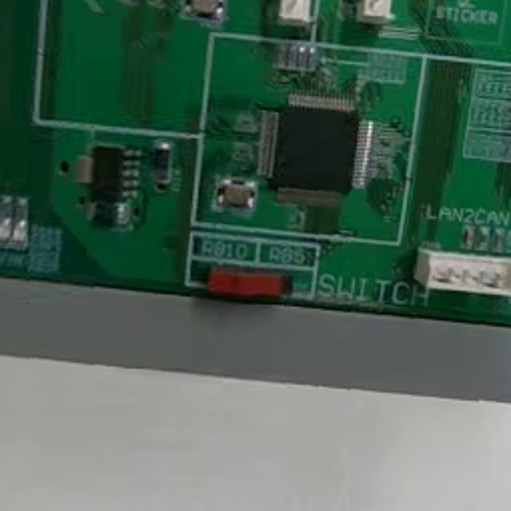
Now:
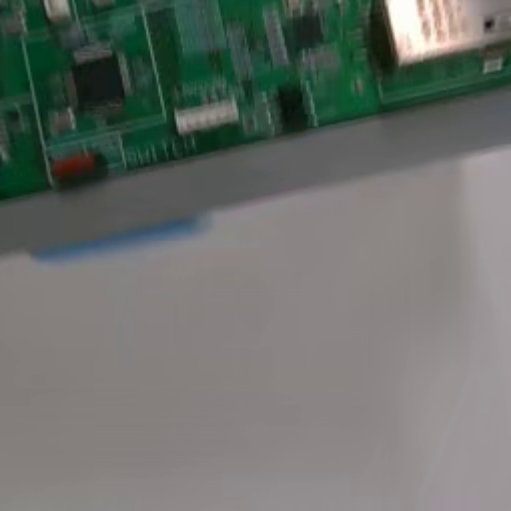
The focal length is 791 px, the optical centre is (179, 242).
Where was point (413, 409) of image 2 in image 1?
[393, 478]
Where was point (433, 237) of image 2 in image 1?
hidden
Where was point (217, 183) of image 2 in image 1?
[439, 362]
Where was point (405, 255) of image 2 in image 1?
hidden
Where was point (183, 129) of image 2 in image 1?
[424, 271]
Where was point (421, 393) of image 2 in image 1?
[408, 464]
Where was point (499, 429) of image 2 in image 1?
out of view
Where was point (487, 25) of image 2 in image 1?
out of view
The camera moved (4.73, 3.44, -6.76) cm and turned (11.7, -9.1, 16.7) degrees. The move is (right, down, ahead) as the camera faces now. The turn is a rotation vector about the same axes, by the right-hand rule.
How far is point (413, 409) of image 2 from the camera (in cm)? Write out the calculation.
In image 1: (393, 478)
Lens distortion: small
Without the rotation = (393, 478) rotated by (-11.7, 9.1, -16.7) degrees = (654, 584)
Shift in x = 654 - 413 = 241 px
Pixels from centre = 654 - 179 = 475 px
Depth = (focal length * move right - pixels from centre * move ahead) / shift = (791 * 4.73 - 475 * (-6.76)) / 241 = (3741.43 - (-3211)) / 241 = 6952.43 / 241 = 28.8 cm
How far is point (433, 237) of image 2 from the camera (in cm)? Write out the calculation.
In image 1: hidden, so can't triangulate
Depth ~ 28.9 cm
